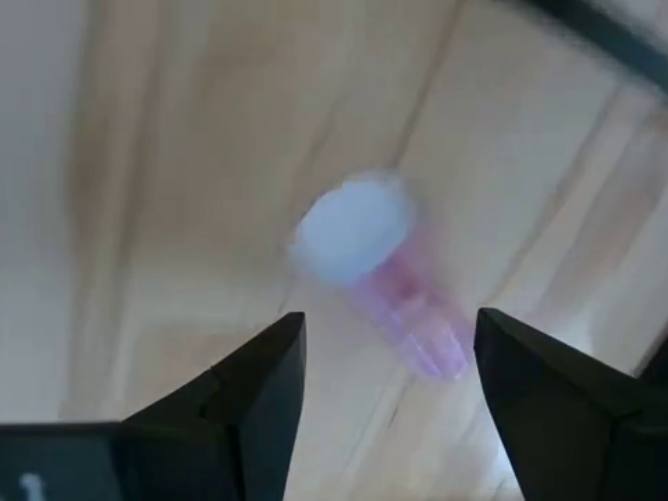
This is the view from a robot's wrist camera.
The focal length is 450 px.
direct distance pixel <330, 199>–the pink bottle at <377, 272>: 2.8 cm
pixel <245, 67> range from camera: 9.3 cm
distance between pixel <212, 25> and pixel <245, 67>: 1.0 cm
lens-to-pink bottle at <377, 272> distance: 12.8 cm
farther from camera (pixel <228, 299> vs pixel <487, 419>): Pixel <487, 419>
depth at pixel <212, 25>: 8.7 cm
pixel <330, 199> depth from viewpoint: 11.3 cm
distance from pixel <248, 448> to pixel <501, 306>: 11.1 cm
